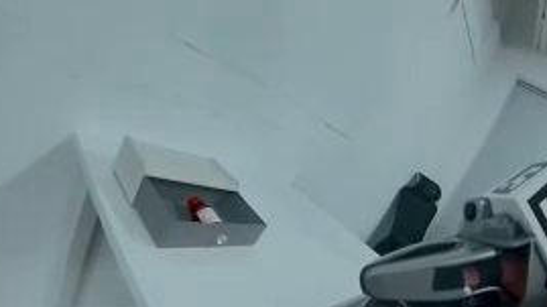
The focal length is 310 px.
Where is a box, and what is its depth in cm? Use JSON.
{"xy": [155, 177], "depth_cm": 51.9}
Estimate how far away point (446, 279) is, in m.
0.193
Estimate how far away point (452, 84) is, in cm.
184.7
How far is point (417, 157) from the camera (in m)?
2.038
